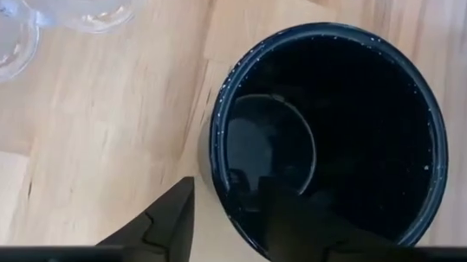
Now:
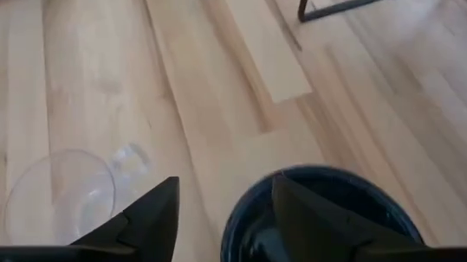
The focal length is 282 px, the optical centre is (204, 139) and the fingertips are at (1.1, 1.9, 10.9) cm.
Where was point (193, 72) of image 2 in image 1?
out of view
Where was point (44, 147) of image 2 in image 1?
out of view
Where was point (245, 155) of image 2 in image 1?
[279, 12]
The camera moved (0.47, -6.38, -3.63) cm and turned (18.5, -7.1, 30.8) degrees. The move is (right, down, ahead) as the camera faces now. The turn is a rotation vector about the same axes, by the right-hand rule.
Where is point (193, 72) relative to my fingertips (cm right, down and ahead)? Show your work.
Match in image 1: out of view, so can't triangulate
Estimated depth ≈ 30.3 cm
Right of the camera = (x - centre x) × depth / focal length = (193 - 204) × 30.3 / 282 = -1.2 cm
Down from the camera = (y - centre y) × depth / focal length = (72 - 139) × 30.3 / 282 = -7.2 cm
From the fingertips = (right, down, depth) - fingertips = (-1.2, -7.2, 30.3) - (1.1, 1.9, 10.9) = (-2.3, -9.1, 19.4) cm
If I closed now, would that point be between the fingertips? no
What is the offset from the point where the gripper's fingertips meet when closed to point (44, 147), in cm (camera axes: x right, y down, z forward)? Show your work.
Match in image 1: out of view, so can't triangulate
Estimated depth ≈ 28.5 cm
Right of the camera = (x - centre x) × depth / focal length = (44 - 204) × 28.5 / 282 = -16.2 cm
Down from the camera = (y - centre y) × depth / focal length = (147 - 139) × 28.5 / 282 = 0.8 cm
From the fingertips = (right, down, depth) - fingertips = (-16.2, 0.8, 28.5) - (1.1, 1.9, 10.9) = (-17.3, -1.1, 17.6) cm
If I closed now, would that point be between the fingertips? no
